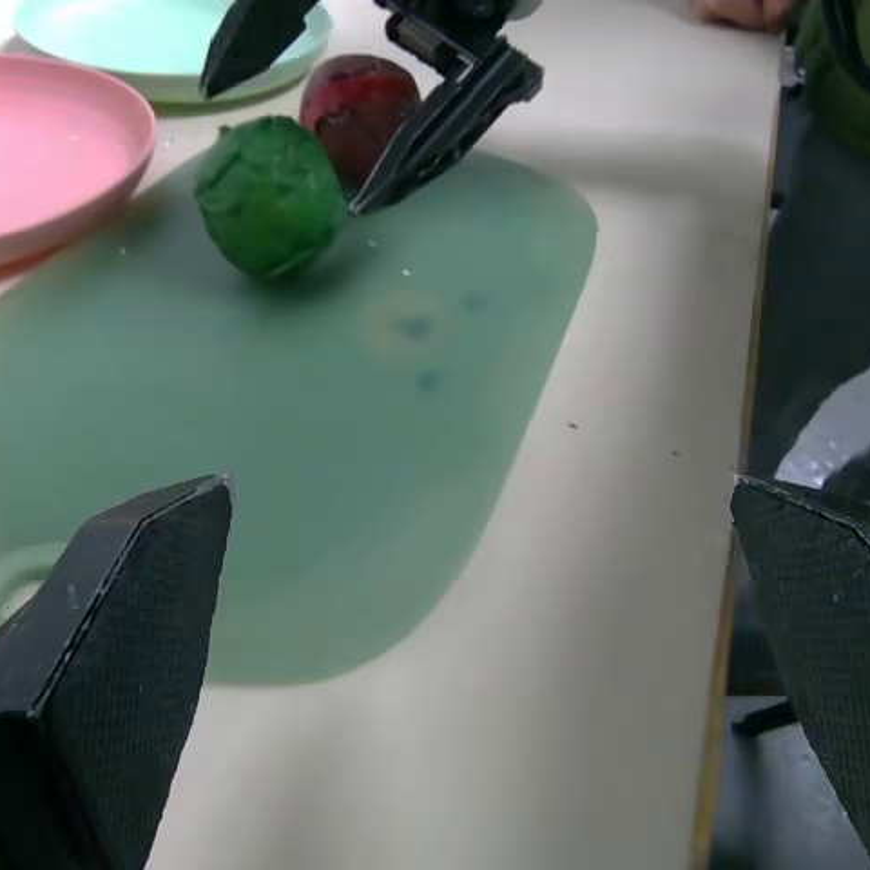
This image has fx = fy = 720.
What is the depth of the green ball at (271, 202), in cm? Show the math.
Actual span ≈ 5.4 cm
Opposite edges: (237, 127), (301, 267)
Span in the image = √((301 − 237)² + (267 − 127)²) = 154 px
Distance from the camera = focal length × actual span ÷ span in the image = 720 × 5.4 ÷ 154 = 25.2 cm
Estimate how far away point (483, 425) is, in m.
0.248
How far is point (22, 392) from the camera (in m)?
0.242
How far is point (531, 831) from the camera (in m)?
0.161
